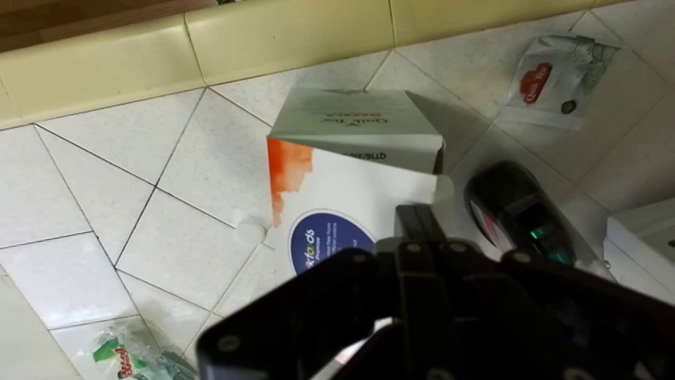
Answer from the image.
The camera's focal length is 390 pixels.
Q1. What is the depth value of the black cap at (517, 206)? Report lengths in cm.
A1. 28.6cm

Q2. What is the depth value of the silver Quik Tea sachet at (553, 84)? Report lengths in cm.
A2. 31.5cm

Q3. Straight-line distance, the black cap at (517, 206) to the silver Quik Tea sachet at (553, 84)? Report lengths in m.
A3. 0.111m

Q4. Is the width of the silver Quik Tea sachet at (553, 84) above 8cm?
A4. no

